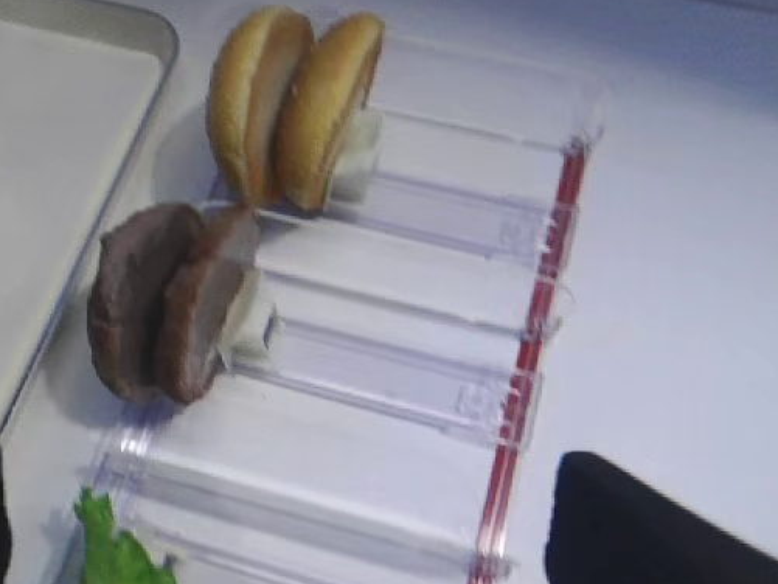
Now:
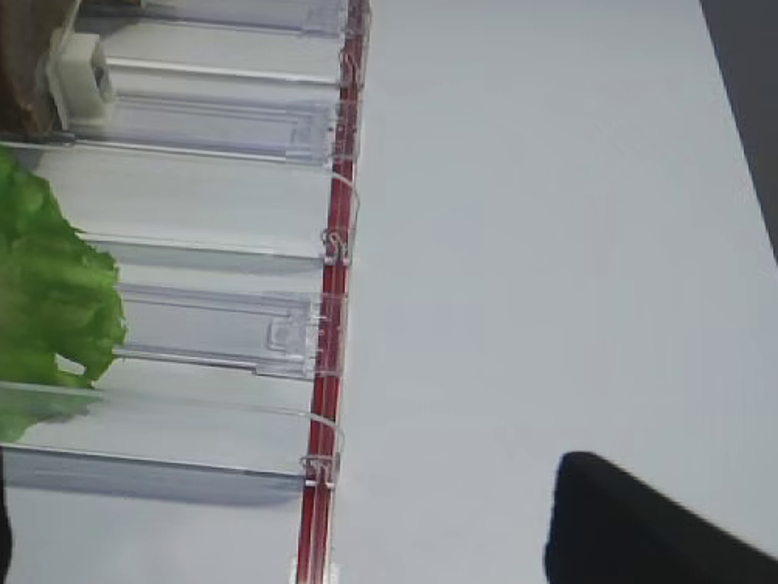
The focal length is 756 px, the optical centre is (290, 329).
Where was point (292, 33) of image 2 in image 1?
[478, 252]
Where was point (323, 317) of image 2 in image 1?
out of view
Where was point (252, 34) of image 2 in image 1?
[434, 249]
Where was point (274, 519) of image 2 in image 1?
out of view
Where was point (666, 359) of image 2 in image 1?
out of view
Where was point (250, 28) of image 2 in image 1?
[434, 241]
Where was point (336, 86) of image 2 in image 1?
[517, 336]
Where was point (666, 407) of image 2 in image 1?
out of view
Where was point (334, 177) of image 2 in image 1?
[496, 459]
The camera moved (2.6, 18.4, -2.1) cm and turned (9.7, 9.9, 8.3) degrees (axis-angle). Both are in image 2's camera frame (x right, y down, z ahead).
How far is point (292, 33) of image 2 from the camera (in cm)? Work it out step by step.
Same point in image 1: (478, 252)
Lens distortion: small
With the camera's turn undone = (478, 252) rotated by (-9.7, -9.9, -8.3) degrees = (340, 364)
Disparity in y = 364 - 33 = 331 px
Pixels from centre = 364 - 329 = 35 px
Depth = (focal length × move down - pixels from centre × move ahead) / disparity = (756 × 18.4 - 35 × (-2.1)) / 331 = (13910.4 - (-73.5)) / 331 = 13983.9 / 331 = 42.2 cm
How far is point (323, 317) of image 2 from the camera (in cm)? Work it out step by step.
Same point in image 1: out of view, so can't triangulate
Estimated depth ≈ 32.8 cm
